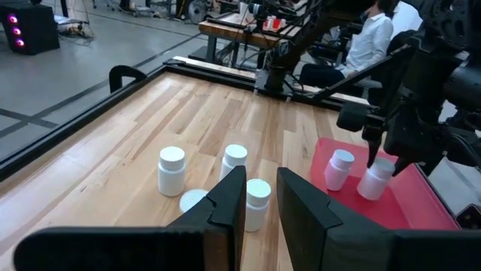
What's the straight-line gap from fingertip to the carried bottle located at column 234, row 158 in centimeters? 26.9 centimeters
To aim the TCP right at the white bottle located at column 258, row 196, is that up or down in the image? down
Please tell me the depth of the white bottle located at column 258, row 196 as seen from the camera. Use centimeters. 31.7 centimeters
